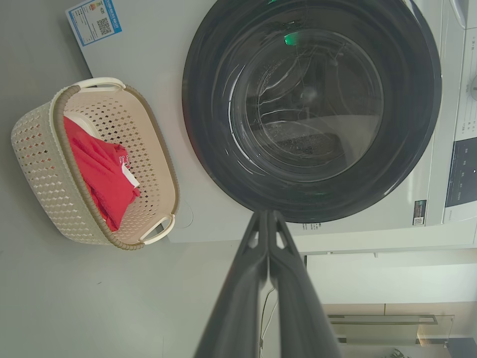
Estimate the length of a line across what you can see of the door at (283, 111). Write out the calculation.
Physical size: about 47.4 cm
Edge pixels: (183, 111), (438, 111)
Apparent size = 438 - 183 = 255 px
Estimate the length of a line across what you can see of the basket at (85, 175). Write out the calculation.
Physical size: about 23.8 cm
Edge pixels: (37, 197), (163, 140)
Apparent size = sqrt((163 - 37)^2 + (197 - 140)^2) = 138 px
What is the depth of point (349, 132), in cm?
50.6
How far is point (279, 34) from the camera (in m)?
0.425
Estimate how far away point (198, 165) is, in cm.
56.0
